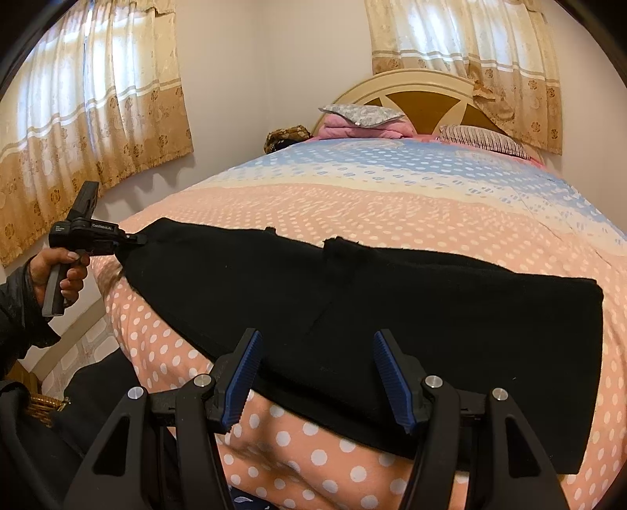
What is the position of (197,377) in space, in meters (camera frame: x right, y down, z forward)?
(-0.043, 0.039, 0.074)

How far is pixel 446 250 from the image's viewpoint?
20.2 centimetres

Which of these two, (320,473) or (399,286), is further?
(399,286)

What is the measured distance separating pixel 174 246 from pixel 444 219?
36.6 centimetres

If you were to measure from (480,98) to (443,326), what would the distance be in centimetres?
184.9

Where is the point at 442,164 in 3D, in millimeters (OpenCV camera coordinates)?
(389, -325, 617)

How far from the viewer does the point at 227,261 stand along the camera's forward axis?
248mm

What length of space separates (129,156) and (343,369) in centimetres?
158.0

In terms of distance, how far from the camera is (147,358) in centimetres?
18.3

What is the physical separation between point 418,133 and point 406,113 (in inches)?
6.84

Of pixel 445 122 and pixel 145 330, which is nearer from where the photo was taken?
pixel 145 330

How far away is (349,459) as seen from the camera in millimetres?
104

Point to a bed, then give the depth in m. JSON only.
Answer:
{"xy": [392, 203], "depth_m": 0.359}

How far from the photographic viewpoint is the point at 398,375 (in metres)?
0.080

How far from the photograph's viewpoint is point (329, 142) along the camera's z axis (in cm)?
121.6

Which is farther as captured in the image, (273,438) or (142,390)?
(273,438)

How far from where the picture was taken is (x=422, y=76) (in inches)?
46.71

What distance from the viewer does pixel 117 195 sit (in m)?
1.064
